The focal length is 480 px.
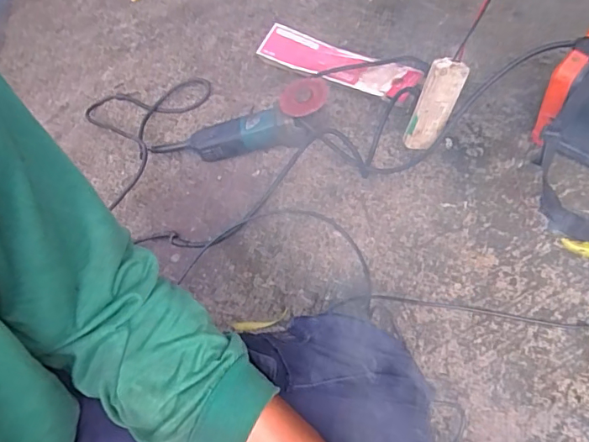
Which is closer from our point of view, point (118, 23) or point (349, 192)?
point (349, 192)

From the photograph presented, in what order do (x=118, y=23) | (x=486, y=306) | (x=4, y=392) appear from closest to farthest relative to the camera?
(x=4, y=392) < (x=486, y=306) < (x=118, y=23)

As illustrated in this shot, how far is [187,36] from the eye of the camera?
45.23 inches

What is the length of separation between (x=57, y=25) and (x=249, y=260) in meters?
1.032

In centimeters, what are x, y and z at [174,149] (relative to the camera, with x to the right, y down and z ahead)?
(-23.6, -13.9, 94.1)

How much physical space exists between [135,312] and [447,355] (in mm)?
460

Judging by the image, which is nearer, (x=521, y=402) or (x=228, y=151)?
(x=521, y=402)

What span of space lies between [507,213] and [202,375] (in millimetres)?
561

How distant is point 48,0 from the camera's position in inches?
56.82

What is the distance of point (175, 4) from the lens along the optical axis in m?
1.226

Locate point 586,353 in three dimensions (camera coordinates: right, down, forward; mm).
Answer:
(370, 168, 628)

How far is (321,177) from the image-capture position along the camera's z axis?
2.766 feet

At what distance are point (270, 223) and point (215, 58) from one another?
1.541 feet

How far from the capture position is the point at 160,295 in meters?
0.375

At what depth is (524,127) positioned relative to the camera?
803 mm

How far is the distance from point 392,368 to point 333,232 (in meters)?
0.367

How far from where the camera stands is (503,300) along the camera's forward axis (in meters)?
0.679

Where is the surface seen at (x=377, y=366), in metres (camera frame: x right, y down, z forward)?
(0.074, 0.131, 0.438)

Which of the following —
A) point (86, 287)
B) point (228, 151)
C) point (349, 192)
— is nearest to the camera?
point (86, 287)

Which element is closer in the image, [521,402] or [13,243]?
[13,243]

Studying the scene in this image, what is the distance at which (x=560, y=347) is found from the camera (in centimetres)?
63.5

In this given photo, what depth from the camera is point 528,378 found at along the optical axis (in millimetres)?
627

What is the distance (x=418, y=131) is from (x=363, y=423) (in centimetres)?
45.6
